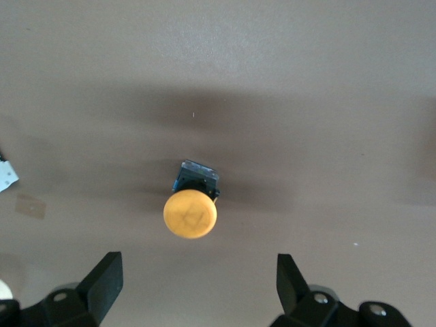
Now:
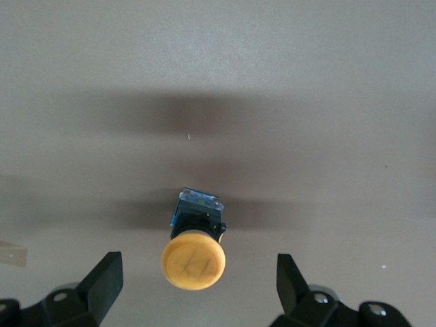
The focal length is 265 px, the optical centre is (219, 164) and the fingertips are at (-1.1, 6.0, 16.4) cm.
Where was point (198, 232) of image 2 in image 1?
[196, 190]
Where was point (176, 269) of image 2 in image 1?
[176, 218]
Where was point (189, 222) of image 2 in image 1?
[189, 185]
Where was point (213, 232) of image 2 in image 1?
[208, 195]
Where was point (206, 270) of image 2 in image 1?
[200, 221]
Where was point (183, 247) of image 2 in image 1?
[183, 200]
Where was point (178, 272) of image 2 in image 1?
[177, 221]
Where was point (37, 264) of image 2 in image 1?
[53, 218]
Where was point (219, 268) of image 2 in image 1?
[211, 220]
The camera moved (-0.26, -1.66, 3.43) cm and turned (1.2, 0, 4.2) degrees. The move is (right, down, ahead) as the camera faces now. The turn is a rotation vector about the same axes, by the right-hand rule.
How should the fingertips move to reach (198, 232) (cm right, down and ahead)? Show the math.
Match in image 1: (196, 190)
Lens distortion: small
Without the rotation = (196, 190) rotated by (-1.2, 0, -4.2) degrees = (198, 197)
Disparity in y = 197 − 232 = -35 px
Pixels from centre = 197 − 164 = 33 px
Depth = (focal length × move down − pixels from centre × move ahead) / disparity = (265 × (-1.66) − 33 × 3.43) / (-35) = (-439.9 − 113.19) / (-35) = -553.09 / (-35) = 15.8 cm
Right of the camera = (x − centre x) × depth / focal length = (198 − 219) × 15.8 / 265 = -1.3 cm
Down from the camera = (y − centre y) × depth / focal length = (232 − 164) × 15.8 / 265 = 4.1 cm
Offset = (right, down, depth) − fingertips = (-1.3, 4.1, 15.8) − (-1.1, 6.0, 16.4) = (-0.2, -1.9, -0.6) cm
Between the fingers? no
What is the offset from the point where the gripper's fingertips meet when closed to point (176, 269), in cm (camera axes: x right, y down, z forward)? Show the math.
Match in image 1: (176, 218)
Lens distortion: small
Without the rotation = (176, 218) rotated by (-1.2, 0, -4.2) degrees = (180, 227)
Disparity in y = 227 − 269 = -42 px
Pixels from centre = 227 − 164 = 63 px
Depth = (focal length × move down − pixels from centre × move ahead) / disparity = (265 × (-1.66) − 63 × 3.43) / (-42) = (-439.9 − 216.09) / (-42) = -655.99 / (-42) = 15.6 cm
Right of the camera = (x − centre x) × depth / focal length = (176 − 219) × 15.6 / 265 = -2.5 cm
Down from the camera = (y − centre y) × depth / focal length = (269 − 164) × 15.6 / 265 = 6.2 cm
Offset = (right, down, depth) − fingertips = (-2.5, 6.2, 15.6) − (-1.1, 6.0, 16.4) = (-1.4, 0.2, -0.8) cm
Between the fingers? yes
